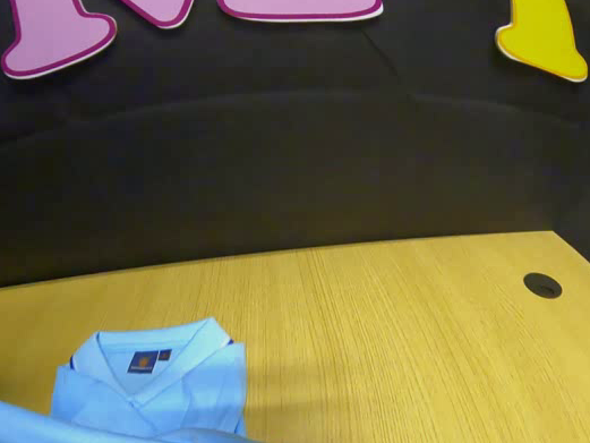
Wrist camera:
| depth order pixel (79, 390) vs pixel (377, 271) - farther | pixel (377, 271) |
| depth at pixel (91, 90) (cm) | 30.2 |
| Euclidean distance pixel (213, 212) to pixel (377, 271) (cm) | 21.4 |
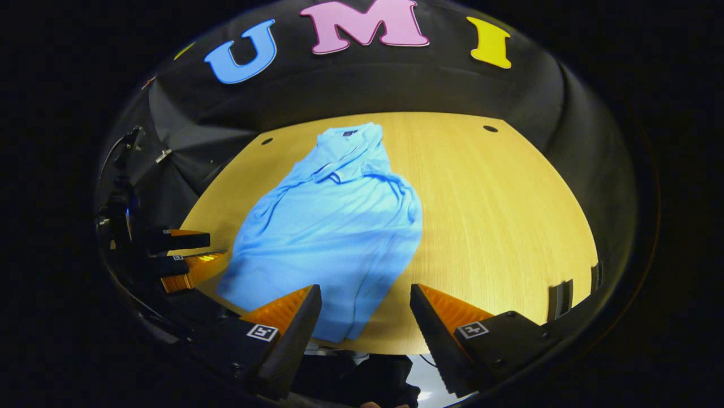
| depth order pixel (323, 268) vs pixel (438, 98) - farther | pixel (438, 98) |
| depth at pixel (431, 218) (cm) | 26.1 |
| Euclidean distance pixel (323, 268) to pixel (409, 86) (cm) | 65.6 |
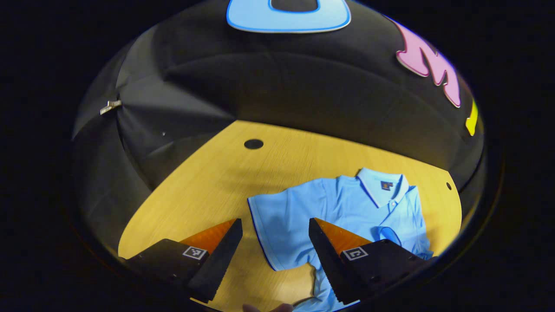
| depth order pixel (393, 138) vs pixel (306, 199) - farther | pixel (393, 138) |
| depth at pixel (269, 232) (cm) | 18.3 |
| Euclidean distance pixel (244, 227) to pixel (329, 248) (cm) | 14.9 |
